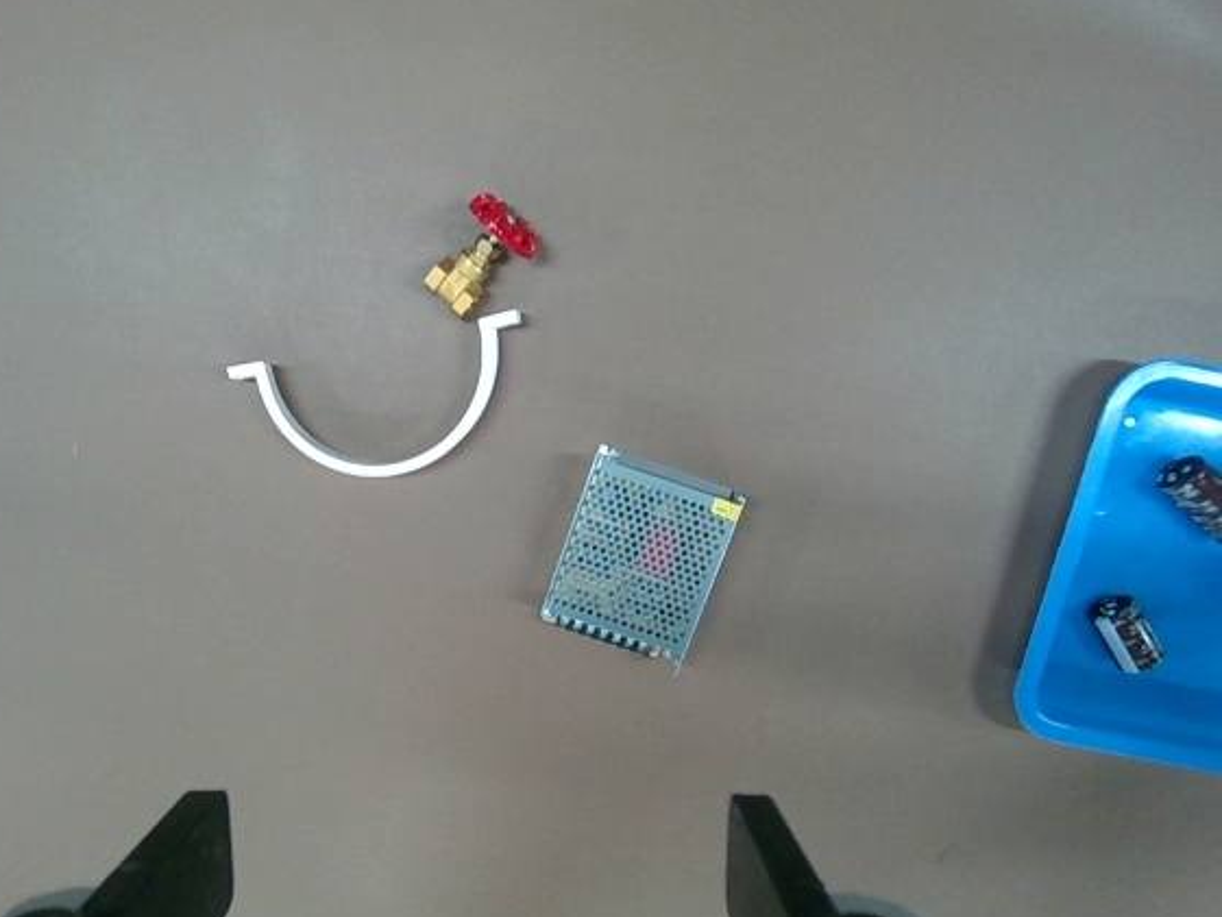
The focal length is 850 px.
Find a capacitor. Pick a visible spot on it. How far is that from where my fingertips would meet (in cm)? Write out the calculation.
Where the fingertips would meet: pixel (479, 840), depth ≈ 16.4 cm
Capacitor: pixel (1131, 641), depth ≈ 56.2 cm
Ahead = object depth − fingertip depth = 56.2 − 16.4 = 39.8 cm
Right of the fingertips ≈ 41.3 cm
Down from the fingertips ≈ 1.9 cm
Total distance = √(ahead² + right² + down²) = √(39.8² + 41.3² + 1.9²) = 57.4 cm
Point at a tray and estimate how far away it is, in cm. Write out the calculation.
Pixel: (1127, 539)
Opposite edges: (1118, 384), (1118, 752)
Span in pixels = 752 − 384 = 368 px
True span ≈ 25.4 cm
Depth = focal length × true span ÷ span in pixels = 850 × 25.4 ÷ 368 = 58.7 cm
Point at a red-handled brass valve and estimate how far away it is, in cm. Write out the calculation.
Pixel: (460, 277)
Opposite edges: (440, 295), (515, 213)
Span in pixels = √((515 − 440)² + (295 − 213)²) = 111 px
True span ≈ 7.0 cm
Depth = focal length × true span ÷ span in pixels = 850 × 7.0 ÷ 111 = 53.6 cm
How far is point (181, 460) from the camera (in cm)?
59.7
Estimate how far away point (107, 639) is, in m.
0.624
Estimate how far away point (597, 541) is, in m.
0.561
